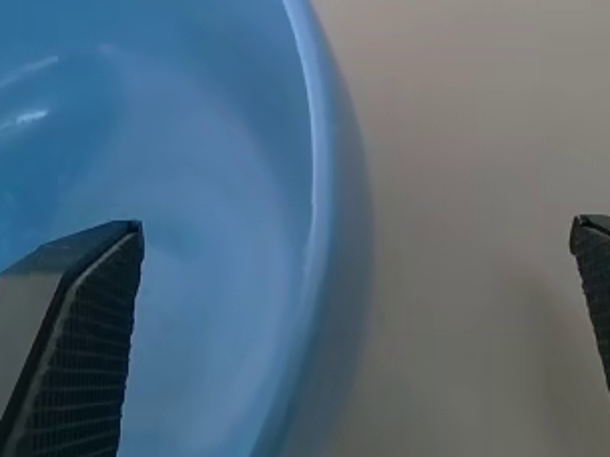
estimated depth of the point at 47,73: 164 millimeters
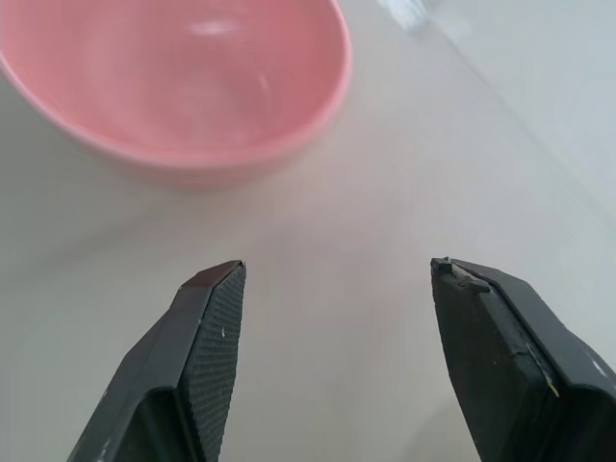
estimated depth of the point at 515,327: 65 millimeters
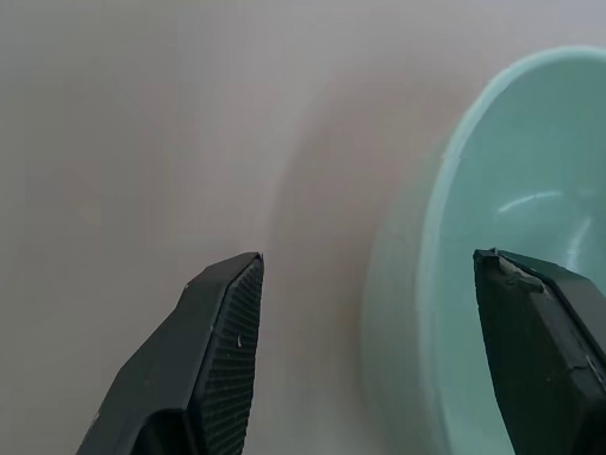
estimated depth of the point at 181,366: 64 millimeters
